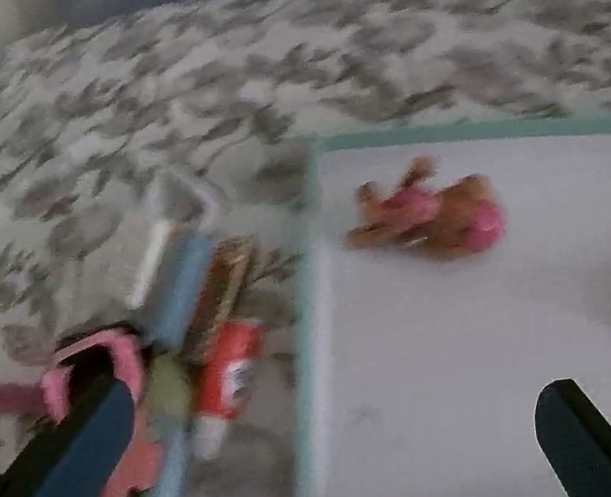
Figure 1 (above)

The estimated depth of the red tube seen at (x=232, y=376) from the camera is 24 centimeters.
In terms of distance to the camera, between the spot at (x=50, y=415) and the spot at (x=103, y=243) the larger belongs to the spot at (x=103, y=243).
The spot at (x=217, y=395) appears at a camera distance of 23 centimeters.
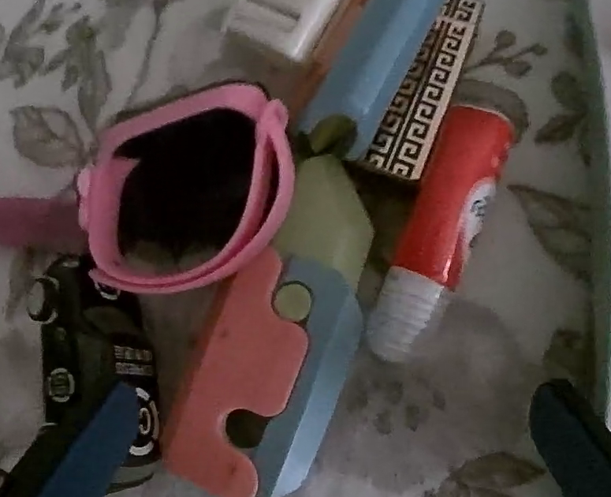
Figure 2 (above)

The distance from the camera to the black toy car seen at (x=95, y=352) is 12 centimeters.
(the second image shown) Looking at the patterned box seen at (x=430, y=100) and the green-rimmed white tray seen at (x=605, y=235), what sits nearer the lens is the green-rimmed white tray.
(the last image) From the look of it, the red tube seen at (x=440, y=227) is 12 centimeters from the camera.
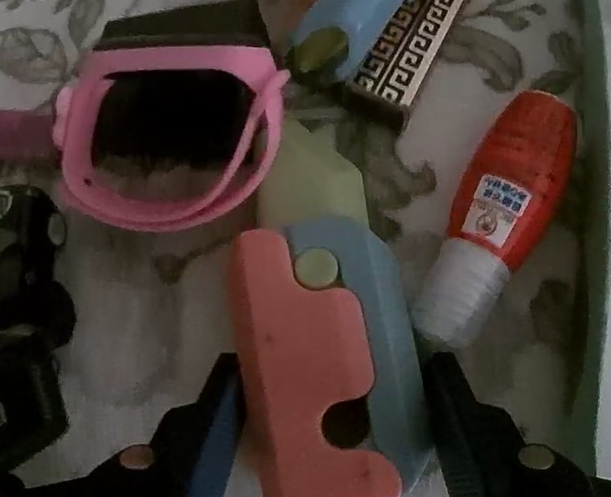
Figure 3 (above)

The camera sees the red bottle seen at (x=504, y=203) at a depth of 11 centimeters.
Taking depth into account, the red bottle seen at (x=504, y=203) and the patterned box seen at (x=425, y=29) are 6 centimeters apart.
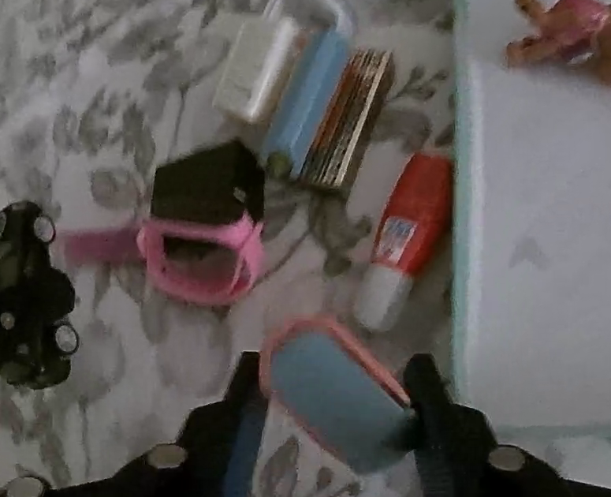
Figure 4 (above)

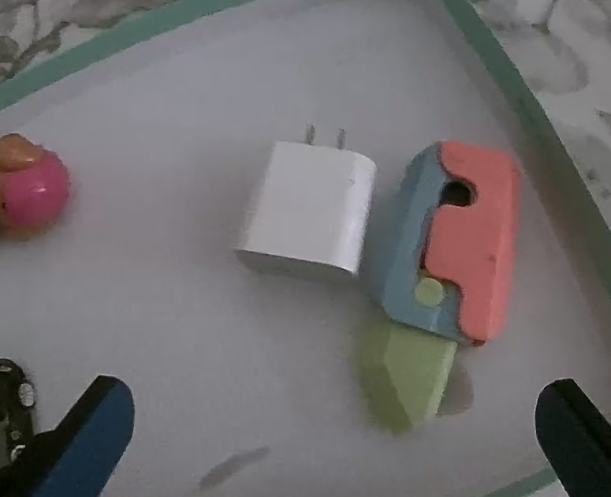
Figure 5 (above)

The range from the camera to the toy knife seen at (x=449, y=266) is 15 centimeters.
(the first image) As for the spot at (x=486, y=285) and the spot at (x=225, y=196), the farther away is the spot at (x=225, y=196).
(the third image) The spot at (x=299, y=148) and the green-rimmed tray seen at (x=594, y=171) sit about 8 centimeters from each other.
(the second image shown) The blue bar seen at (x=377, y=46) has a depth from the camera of 12 centimeters.
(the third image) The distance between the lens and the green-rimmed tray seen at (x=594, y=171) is 12 centimeters.
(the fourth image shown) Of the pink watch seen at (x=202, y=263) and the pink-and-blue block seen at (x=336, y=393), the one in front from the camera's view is the pink-and-blue block.
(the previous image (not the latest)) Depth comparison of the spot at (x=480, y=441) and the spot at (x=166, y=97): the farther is the spot at (x=166, y=97).
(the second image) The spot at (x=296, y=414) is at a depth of 12 centimeters.
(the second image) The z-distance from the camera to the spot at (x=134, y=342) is 13 centimeters.
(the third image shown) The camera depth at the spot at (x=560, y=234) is 13 centimeters.
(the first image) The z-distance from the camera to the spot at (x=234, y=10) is 44 centimeters.
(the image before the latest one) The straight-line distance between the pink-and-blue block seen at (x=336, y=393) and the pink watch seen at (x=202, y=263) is 15 centimeters.
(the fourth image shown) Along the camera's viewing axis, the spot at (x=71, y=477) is 23 centimeters out.
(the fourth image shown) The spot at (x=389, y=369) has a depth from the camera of 19 centimeters.
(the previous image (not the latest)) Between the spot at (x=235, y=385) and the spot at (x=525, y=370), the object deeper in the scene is the spot at (x=525, y=370).
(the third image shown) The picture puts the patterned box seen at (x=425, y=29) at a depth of 13 centimeters.
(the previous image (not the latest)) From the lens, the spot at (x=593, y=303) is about 16 centimeters away.
